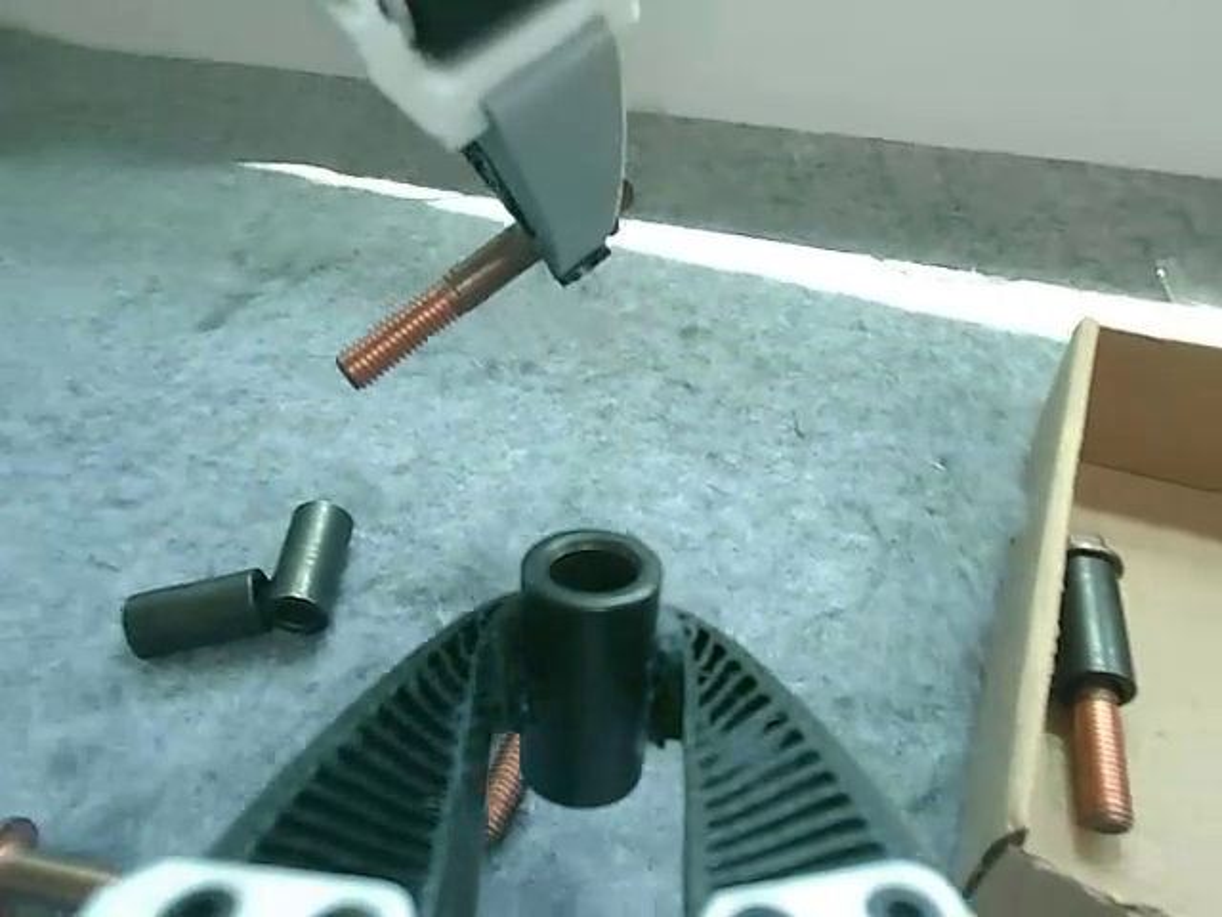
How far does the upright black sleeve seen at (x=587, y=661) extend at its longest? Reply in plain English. Taking its longest dimension, the upright black sleeve seen at (x=587, y=661) measures about 40 mm.
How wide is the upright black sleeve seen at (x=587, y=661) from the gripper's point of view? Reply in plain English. The width of the upright black sleeve seen at (x=587, y=661) is 18 mm.
